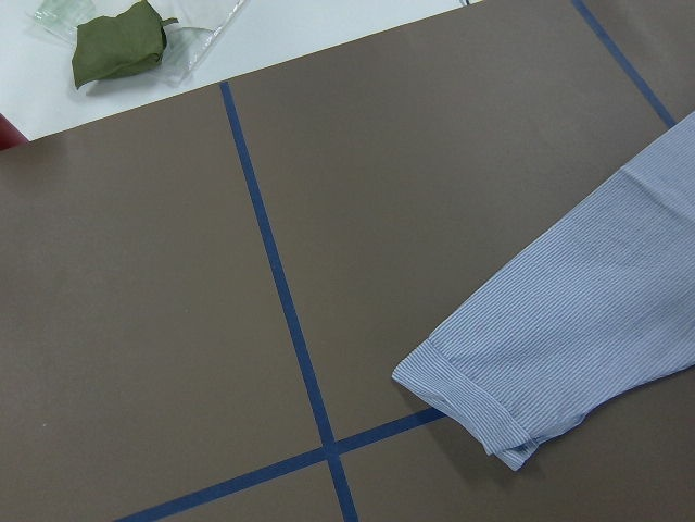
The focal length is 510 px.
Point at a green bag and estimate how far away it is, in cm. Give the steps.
Pixel: (122, 46)
Endpoints: (72, 61), (162, 28)
Size in the image = sqrt((162 - 72)^2 + (61 - 28)^2) = 96 px
Physical size ≈ 12.8 cm
Depth = focal length * physical size / size in the image = 510 * 12.8 / 96 = 68.0 cm
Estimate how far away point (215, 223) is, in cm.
48.0
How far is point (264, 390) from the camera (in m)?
0.41
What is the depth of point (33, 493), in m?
0.39
